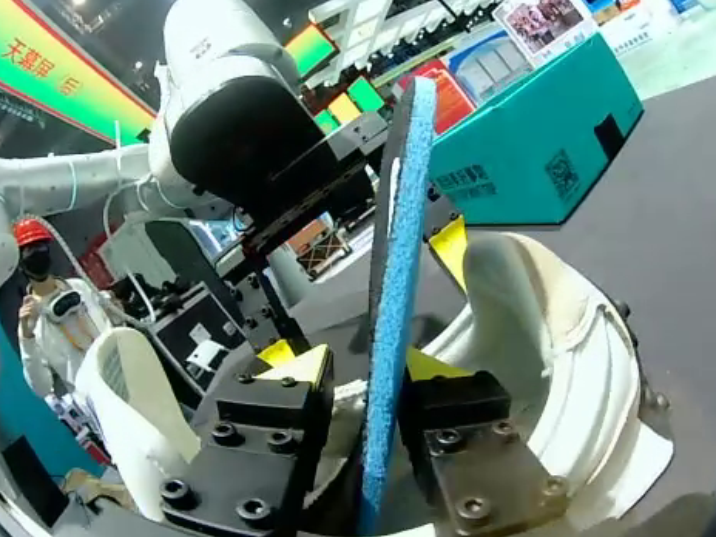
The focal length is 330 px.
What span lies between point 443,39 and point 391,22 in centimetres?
145.0

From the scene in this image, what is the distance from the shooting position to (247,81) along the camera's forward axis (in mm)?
114

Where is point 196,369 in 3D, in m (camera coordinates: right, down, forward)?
(-1.001, 0.658, 1.810)

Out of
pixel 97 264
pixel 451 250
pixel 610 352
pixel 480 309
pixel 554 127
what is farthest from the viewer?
pixel 97 264

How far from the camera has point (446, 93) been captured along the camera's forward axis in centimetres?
656.0

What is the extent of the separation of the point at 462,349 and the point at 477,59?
826.0 cm

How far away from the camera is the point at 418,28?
264.53 inches

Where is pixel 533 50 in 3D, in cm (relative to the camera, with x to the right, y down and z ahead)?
(375.8, -451.4, 505.4)

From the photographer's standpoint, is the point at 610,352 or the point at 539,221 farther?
the point at 539,221

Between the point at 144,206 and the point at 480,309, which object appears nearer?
the point at 480,309

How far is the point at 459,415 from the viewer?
0.075m

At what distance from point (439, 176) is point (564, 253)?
0.260 meters

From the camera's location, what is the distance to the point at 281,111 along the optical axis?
135 mm

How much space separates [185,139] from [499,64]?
8193 mm

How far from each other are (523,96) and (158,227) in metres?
5.998

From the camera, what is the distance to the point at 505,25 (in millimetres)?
5243

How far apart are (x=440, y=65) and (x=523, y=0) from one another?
2.671 m

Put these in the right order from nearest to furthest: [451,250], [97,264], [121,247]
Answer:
[451,250], [121,247], [97,264]

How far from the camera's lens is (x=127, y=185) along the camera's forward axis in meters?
0.498

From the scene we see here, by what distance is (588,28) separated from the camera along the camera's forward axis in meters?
3.556

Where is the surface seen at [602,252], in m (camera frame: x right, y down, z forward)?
(0.198, -0.007, 0.211)

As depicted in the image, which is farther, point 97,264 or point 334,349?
point 97,264

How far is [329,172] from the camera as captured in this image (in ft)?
0.574
